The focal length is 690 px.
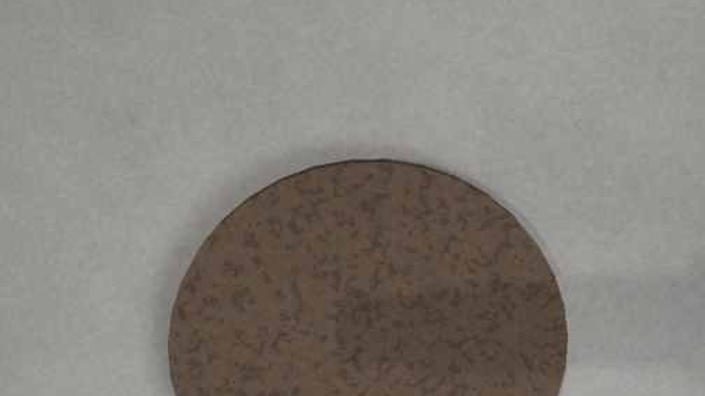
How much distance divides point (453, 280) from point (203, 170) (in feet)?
0.23

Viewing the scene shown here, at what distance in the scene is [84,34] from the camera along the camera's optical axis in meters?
0.16

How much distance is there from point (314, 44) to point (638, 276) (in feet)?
0.34

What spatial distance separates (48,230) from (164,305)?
3.4cm

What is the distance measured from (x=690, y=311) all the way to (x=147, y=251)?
144 mm

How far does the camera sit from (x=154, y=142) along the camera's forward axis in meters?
0.17

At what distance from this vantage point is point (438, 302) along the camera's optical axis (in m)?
0.18

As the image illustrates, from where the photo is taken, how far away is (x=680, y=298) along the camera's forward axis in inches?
7.16

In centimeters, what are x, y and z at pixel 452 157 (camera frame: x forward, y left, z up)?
(17.1, -2.5, 1.0)

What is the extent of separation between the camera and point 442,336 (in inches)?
7.05

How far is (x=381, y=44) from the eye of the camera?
0.16m

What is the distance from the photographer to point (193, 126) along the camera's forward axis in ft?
0.55

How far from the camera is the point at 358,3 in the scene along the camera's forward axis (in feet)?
0.53

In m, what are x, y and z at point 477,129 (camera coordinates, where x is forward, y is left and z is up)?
(0.169, -0.031, 0.017)

